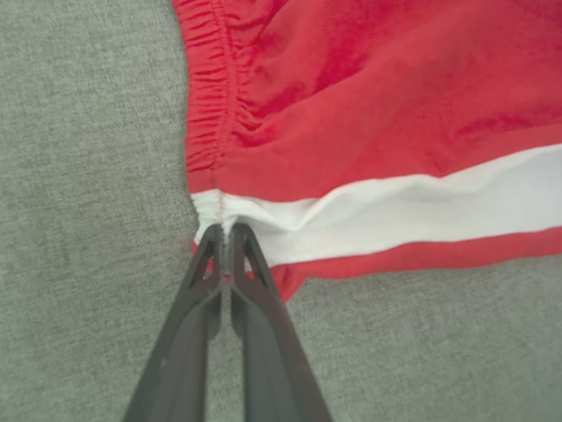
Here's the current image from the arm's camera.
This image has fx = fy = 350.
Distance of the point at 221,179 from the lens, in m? ~0.104 meters.
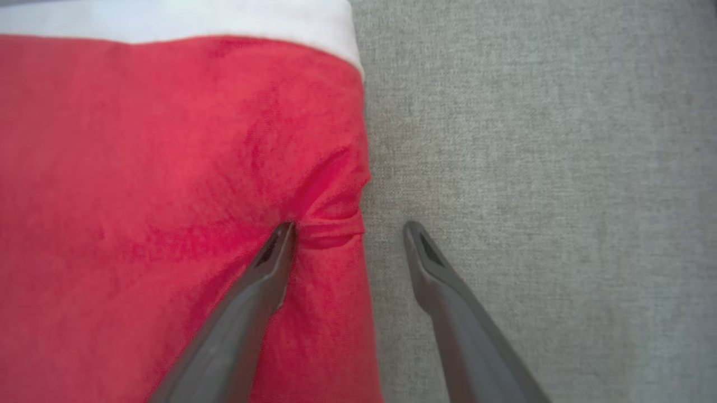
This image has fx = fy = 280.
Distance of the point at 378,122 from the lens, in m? ~0.104 meters.
